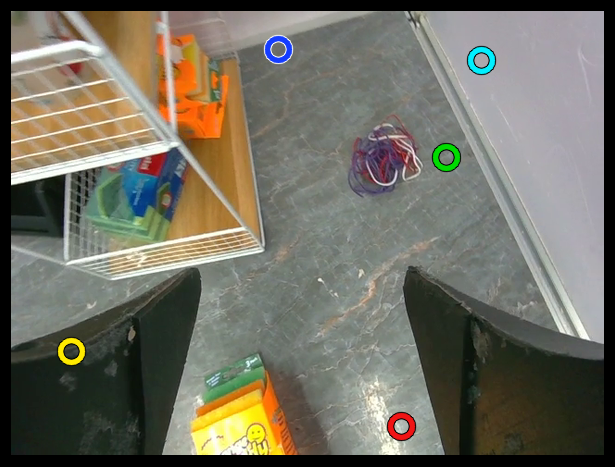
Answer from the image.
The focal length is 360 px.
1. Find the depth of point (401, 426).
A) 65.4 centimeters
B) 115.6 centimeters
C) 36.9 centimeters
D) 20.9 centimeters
C
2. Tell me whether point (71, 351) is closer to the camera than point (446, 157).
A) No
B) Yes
B
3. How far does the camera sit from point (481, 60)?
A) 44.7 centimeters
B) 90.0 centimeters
A
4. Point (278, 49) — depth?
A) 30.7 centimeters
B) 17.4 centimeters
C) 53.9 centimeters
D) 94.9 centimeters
C
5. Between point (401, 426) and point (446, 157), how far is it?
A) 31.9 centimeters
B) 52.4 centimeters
A
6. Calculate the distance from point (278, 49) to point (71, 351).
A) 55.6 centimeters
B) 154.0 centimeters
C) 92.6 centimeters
A
